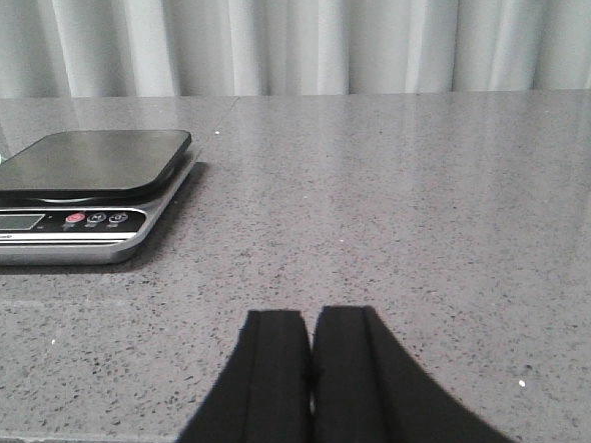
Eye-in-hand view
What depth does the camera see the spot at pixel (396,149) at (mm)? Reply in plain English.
Roughly 520mm.
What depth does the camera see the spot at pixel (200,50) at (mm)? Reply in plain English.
Roughly 780mm.
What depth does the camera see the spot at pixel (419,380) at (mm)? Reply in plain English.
Roughly 79mm.
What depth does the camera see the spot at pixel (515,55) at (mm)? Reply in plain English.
Roughly 731mm.
